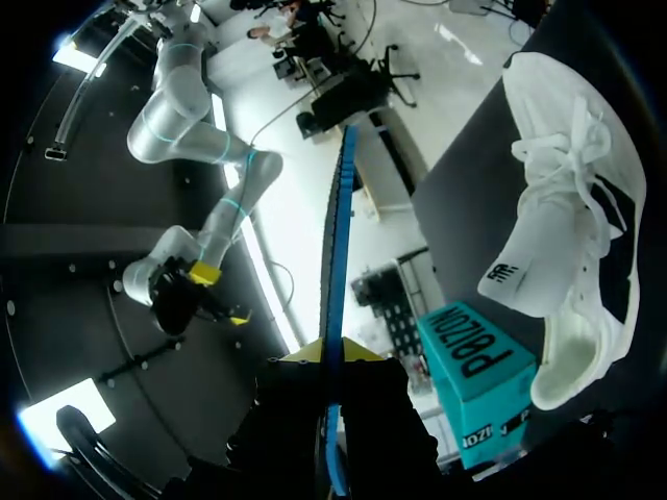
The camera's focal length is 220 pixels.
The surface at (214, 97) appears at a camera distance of 2.92 metres.
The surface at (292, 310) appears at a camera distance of 3.35 metres.
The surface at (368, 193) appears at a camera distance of 2.53 metres.
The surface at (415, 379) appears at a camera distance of 2.98 metres.
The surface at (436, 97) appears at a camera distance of 1.26 metres.
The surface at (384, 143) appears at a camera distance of 2.97 metres.
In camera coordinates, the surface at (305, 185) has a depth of 3.15 metres.
